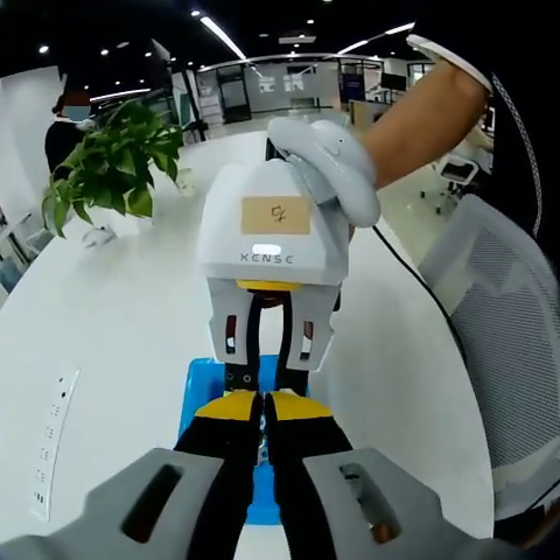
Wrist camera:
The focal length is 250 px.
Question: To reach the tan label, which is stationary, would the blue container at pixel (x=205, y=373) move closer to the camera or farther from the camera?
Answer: closer

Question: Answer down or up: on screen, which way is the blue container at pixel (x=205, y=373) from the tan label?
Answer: down

